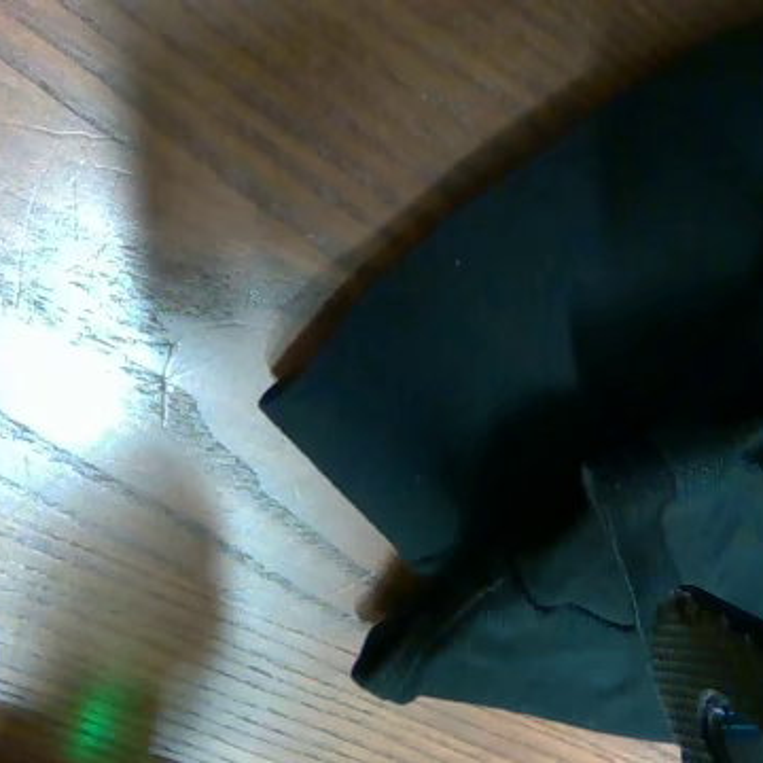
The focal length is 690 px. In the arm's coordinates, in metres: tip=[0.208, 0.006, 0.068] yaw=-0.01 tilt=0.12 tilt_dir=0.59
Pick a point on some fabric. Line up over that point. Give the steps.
Fabric: pixel (668, 357)
Where the gripper would land: (286, 390)
Error right in the picture ≈ 0.095 m
Error up in the picture ≈ 0.009 m
Picture right, in the arm's axes = (cos(yaw), sin(yaw)) = (cos(-0.01), sin(-0.01)) = (1.000, -0.010)
Picture up, in the arm's axes = (-sin(yaw), cos(yaw)) = (0.010, 1.000)
Move = error right * picture right + error up * picture up = 0.095 * (1.000, -0.010) + 0.009 * (0.010, 1.000) = (0.095, 0.008) m
Goal = tip + move = (0.208, 0.006) + (0.095, 0.008) = (0.303, 0.014) m
Distance to move = sqrt(0.095^2 + 0.008^2) = 0.095 m
Lined up before the move (within 0.02 m)? 0.095 >= 0.02, so no
